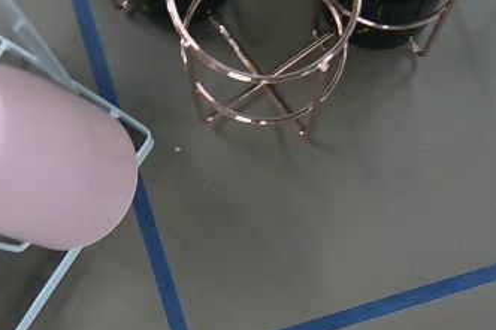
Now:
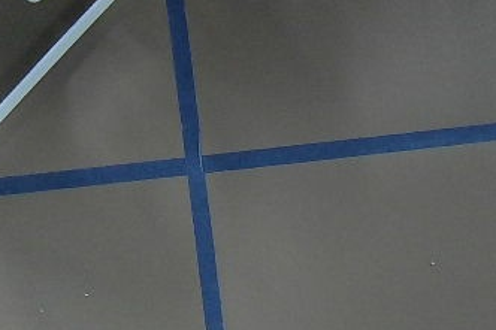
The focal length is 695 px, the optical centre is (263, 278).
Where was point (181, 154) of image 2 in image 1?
out of view
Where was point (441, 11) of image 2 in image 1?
[387, 185]
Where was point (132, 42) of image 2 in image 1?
[114, 266]
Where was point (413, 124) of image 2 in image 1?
[383, 290]
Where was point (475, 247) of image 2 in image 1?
out of view
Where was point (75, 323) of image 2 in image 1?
out of view
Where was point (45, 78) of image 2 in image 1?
[41, 312]
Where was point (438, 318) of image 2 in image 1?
out of view
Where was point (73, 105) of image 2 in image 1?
out of view
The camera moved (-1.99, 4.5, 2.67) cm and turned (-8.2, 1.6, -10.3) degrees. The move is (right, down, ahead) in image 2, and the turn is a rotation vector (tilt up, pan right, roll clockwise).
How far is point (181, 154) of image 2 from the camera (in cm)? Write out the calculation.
Same point in image 1: out of view, so can't triangulate
Estimated depth: about 37.5 cm
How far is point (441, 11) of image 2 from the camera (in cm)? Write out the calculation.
Same point in image 1: (387, 185)
Lens distortion: small
With the camera's turn undone = (387, 185) rotated by (8.2, -1.6, 10.3) degrees = (394, 105)
Disparity in y = 105 - 11 = 94 px
Pixels from centre = 105 - 278 = -173 px
Depth = (focal length * move down - pixels from centre * move ahead) / disparity = (695 * 4.5 - (-173) * 2.67) / 94 = (3127.5 - (-461.91)) / 94 = 3589.41 / 94 = 38.2 cm
